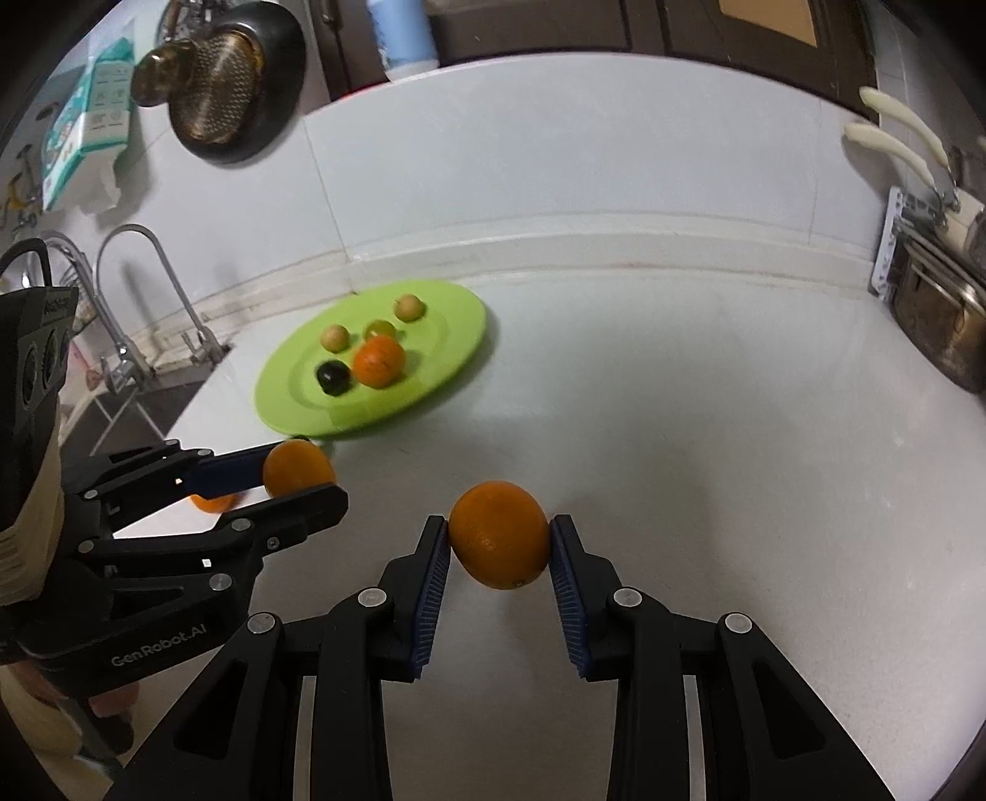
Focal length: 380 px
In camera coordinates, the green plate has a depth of 0.30 m.
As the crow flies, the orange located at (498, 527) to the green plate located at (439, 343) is 0.23 m.
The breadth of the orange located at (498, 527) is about 0.03 m.
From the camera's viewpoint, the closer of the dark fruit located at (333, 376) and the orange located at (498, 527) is the orange.
